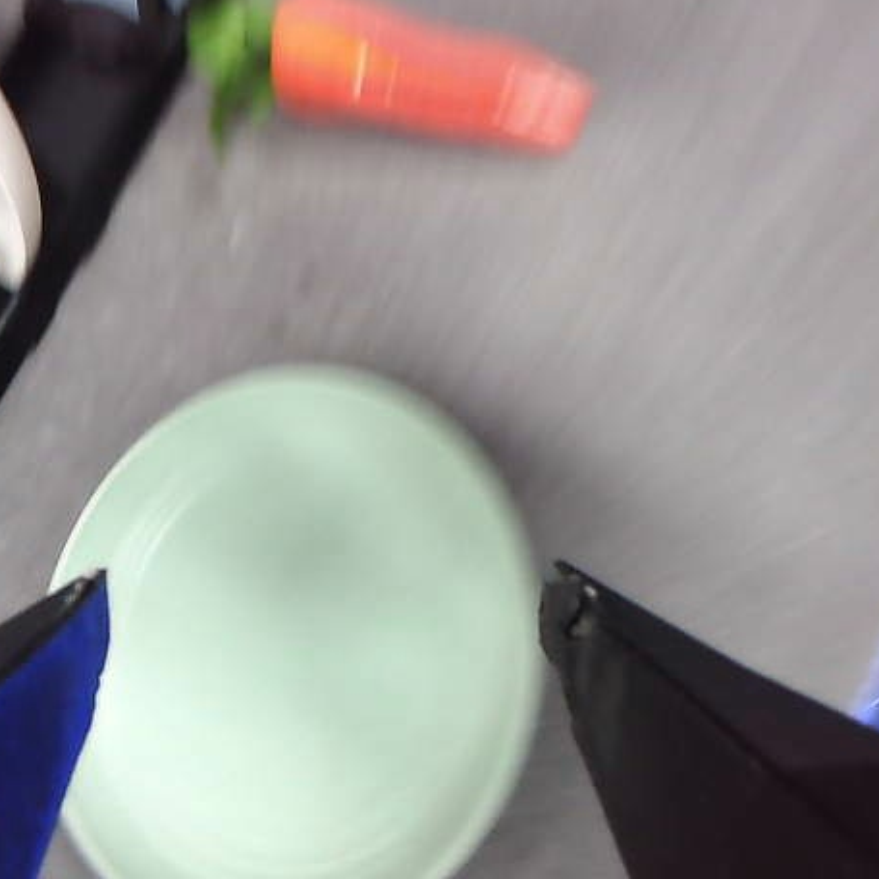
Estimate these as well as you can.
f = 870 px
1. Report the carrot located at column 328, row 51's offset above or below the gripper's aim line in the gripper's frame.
8.7 centimetres up.
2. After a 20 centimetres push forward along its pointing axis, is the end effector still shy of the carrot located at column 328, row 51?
Yep.
